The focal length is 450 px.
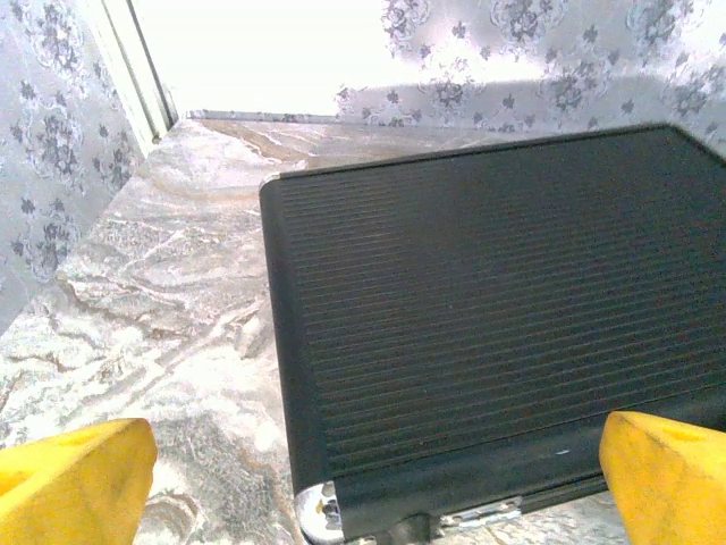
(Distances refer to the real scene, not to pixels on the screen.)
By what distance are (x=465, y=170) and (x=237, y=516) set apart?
223 millimetres

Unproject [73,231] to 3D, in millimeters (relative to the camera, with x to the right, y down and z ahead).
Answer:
(-264, -38, 394)

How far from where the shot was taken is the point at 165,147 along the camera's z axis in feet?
1.389

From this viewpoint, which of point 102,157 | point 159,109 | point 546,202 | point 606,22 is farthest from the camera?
point 159,109

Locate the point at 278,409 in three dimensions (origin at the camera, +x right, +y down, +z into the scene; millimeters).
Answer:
(-48, 73, 238)

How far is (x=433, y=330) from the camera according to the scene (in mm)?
193

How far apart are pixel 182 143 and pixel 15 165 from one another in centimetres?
13.6

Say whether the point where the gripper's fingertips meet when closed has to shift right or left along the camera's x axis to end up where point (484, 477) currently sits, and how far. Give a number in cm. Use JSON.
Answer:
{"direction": "right", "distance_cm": 4.0}

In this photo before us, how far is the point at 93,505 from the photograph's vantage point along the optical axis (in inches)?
2.96

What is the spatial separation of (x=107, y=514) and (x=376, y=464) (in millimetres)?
93

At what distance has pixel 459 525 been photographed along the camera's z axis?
0.163 metres

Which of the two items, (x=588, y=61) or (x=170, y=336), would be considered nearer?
(x=170, y=336)

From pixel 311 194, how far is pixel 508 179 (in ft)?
0.389

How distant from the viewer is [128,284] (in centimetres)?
30.2

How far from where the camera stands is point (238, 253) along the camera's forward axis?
0.321 metres

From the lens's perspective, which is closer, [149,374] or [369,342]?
[369,342]

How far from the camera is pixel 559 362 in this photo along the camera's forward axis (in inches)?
7.12

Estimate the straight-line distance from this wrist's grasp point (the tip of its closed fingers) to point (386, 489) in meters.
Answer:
0.069

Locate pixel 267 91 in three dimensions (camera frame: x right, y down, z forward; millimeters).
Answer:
(-106, -190, 463)

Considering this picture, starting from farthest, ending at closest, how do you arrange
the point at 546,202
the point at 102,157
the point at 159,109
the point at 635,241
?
the point at 159,109 → the point at 102,157 → the point at 546,202 → the point at 635,241

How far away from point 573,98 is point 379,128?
0.192 metres

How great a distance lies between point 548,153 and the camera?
28.7cm

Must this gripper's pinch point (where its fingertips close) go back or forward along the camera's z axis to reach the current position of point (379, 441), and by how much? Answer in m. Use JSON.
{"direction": "forward", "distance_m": 0.067}

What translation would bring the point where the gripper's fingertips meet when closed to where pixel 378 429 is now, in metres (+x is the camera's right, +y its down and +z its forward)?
(0.002, 0.022, 0.071)

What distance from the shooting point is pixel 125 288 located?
0.982 feet

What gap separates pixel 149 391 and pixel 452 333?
0.563 feet

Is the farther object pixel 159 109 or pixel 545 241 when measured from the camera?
pixel 159 109
